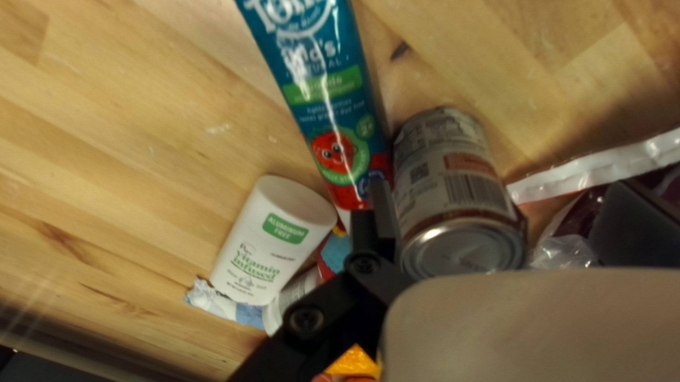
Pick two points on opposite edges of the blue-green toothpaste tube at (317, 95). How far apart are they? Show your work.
Real size ≈ 4.0 cm
Edge pixels: (290, 109), (366, 71)
Apparent size = √((366 - 290)² + (109 - 71)²) = 85 px
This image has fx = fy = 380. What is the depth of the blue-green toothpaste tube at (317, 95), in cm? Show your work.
Distance = focal length × real size / apparent size = 380 × 4.0 / 85 = 17.9 cm
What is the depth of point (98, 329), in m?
0.411
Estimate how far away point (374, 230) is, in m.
0.122
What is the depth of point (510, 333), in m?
0.066
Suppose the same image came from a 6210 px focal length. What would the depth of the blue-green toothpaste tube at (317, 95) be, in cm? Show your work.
Distance = focal length × real size / apparent size = 6210 × 4.0 / 85 = 292.2 cm
